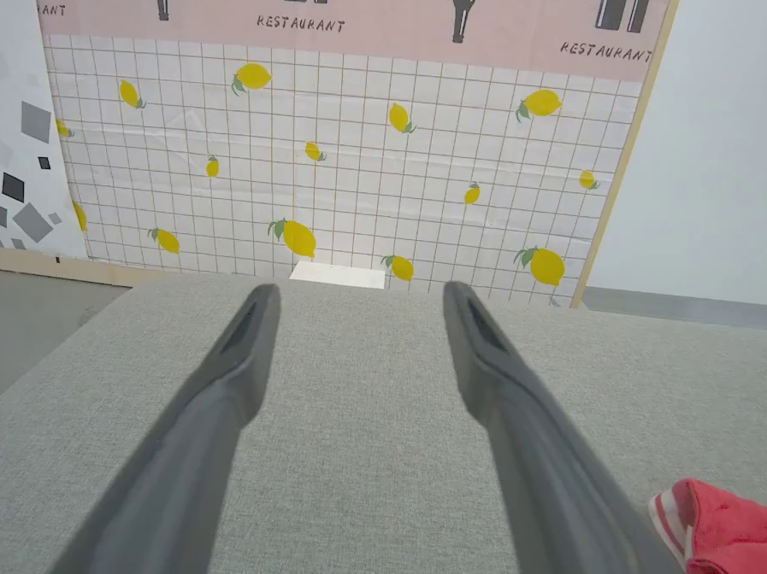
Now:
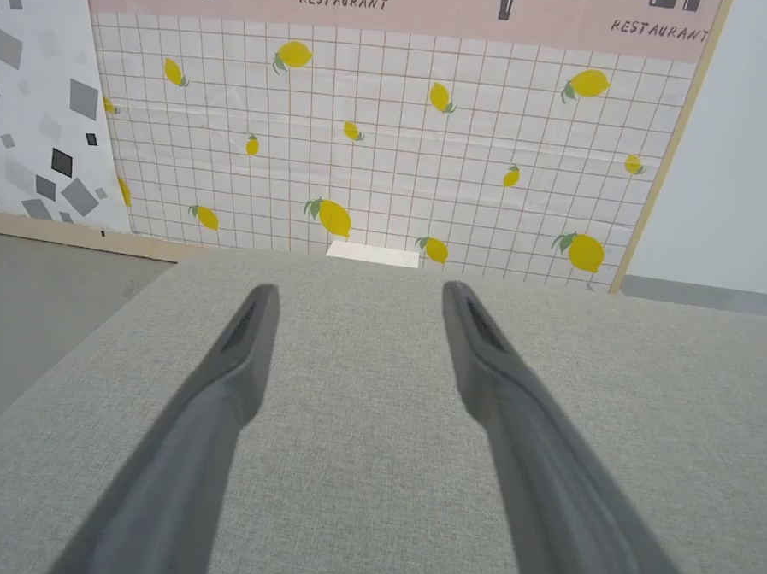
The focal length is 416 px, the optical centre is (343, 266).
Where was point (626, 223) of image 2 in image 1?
[584, 236]
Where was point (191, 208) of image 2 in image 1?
[151, 232]
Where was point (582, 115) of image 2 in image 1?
[537, 133]
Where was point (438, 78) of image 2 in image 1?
[396, 99]
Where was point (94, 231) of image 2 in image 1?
[48, 258]
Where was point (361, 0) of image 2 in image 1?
[318, 23]
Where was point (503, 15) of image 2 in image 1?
[457, 38]
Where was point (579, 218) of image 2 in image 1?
[539, 233]
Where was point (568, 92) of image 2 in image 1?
[522, 111]
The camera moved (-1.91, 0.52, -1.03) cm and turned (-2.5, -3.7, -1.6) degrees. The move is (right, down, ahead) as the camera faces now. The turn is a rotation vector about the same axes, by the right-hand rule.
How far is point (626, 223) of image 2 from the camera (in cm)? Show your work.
Match in image 1: (584, 236)
Lens distortion: small
Corrected for the turn = (584, 236) rotated by (2.5, 3.7, 1.6) degrees = (623, 224)
Parallax in x = 623 - 626 = -3 px, too small to triangulate
Estimated depth ≈ 90.8 cm
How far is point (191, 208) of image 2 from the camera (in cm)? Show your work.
Match in image 1: (151, 232)
Lens distortion: small
Corrected for the turn = (151, 232) rotated by (2.5, 3.7, 1.6) degrees = (183, 210)
Parallax in x = 183 - 191 = -8 px, too small to triangulate
Estimated depth ≈ 109.7 cm
